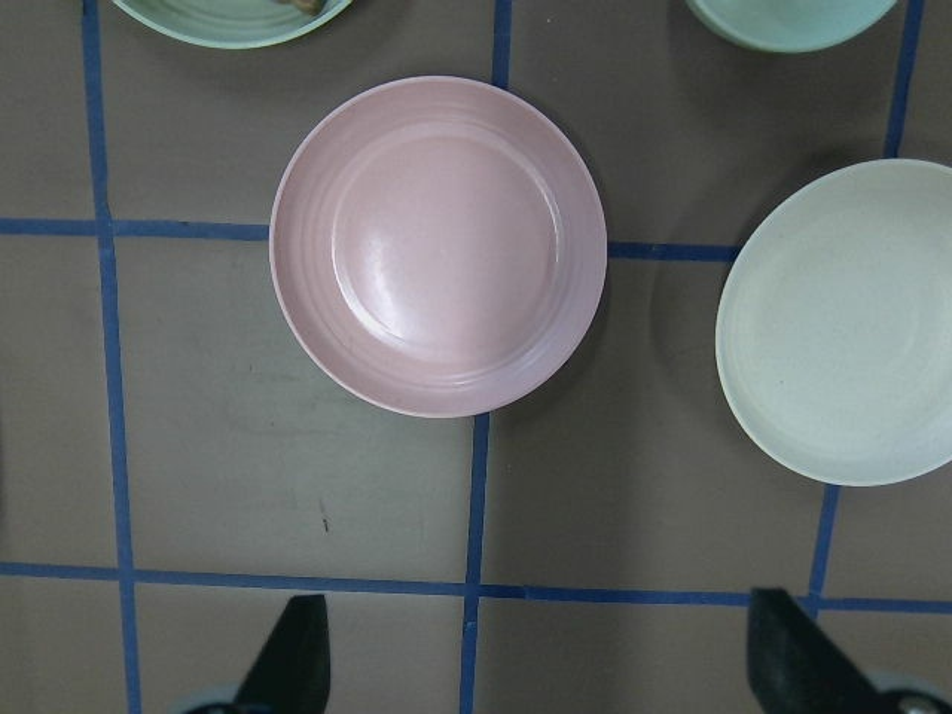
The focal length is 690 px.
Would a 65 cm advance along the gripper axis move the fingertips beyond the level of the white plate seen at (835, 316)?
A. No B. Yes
B
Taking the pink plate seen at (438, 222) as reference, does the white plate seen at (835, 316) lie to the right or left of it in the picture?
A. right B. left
A
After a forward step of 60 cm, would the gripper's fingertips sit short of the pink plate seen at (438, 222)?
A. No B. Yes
A
